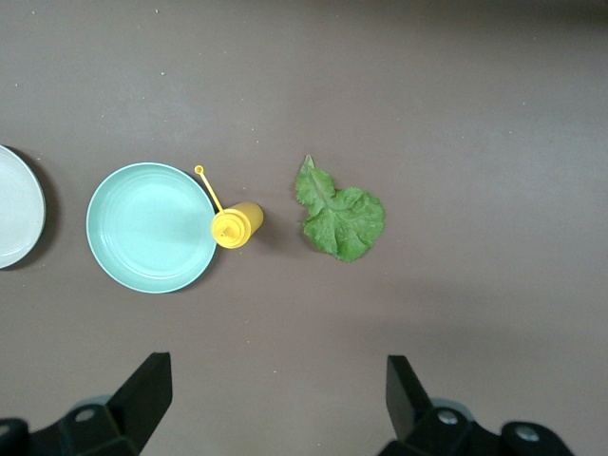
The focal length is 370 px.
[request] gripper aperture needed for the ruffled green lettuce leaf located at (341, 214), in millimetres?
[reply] 100
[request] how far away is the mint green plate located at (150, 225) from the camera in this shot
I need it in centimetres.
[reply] 56.7
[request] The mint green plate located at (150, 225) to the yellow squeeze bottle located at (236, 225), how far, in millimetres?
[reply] 216
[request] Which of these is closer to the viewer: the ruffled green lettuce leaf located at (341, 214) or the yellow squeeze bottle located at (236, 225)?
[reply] yellow squeeze bottle
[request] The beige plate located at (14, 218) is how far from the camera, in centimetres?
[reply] 56.2
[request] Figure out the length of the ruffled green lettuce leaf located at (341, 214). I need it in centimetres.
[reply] 14.5
